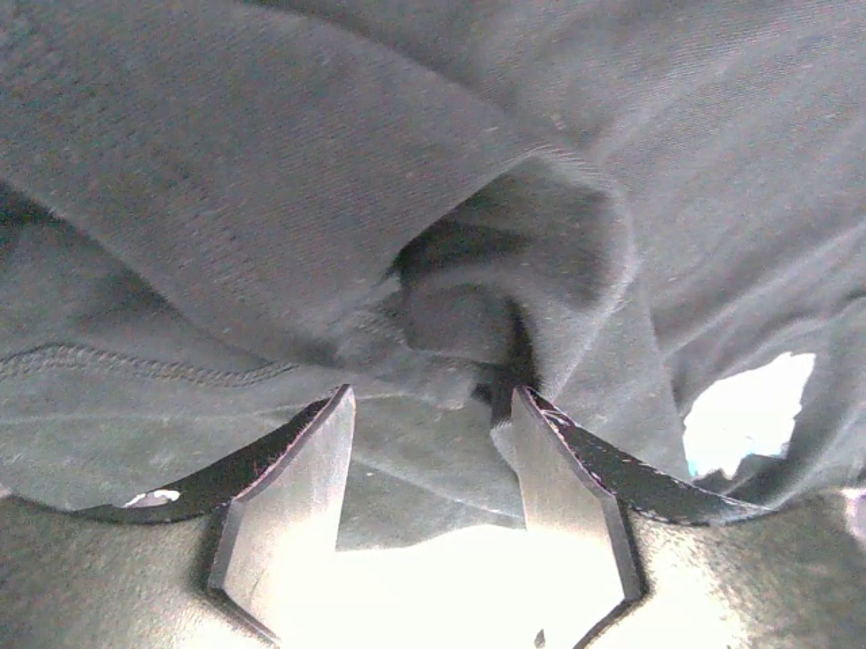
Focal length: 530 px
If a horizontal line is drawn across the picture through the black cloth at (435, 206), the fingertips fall below it.
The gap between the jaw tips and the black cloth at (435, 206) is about 6 centimetres.
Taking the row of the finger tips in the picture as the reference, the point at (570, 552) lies below it.
